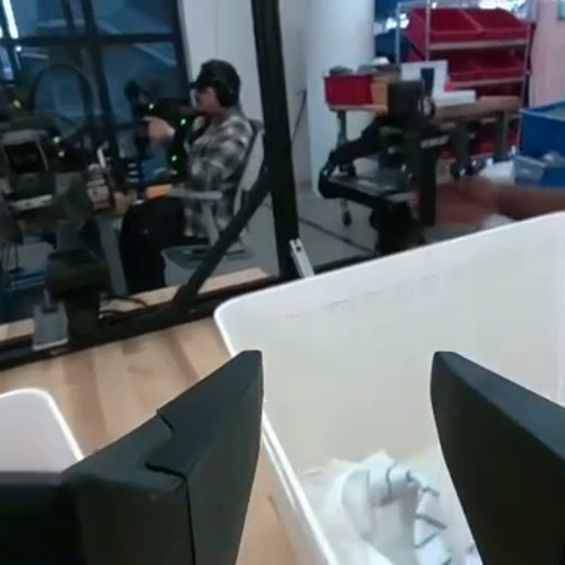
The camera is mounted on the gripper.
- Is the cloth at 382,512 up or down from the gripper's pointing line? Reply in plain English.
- Shift down.
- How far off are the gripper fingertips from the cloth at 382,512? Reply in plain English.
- Approximately 32.9 cm.
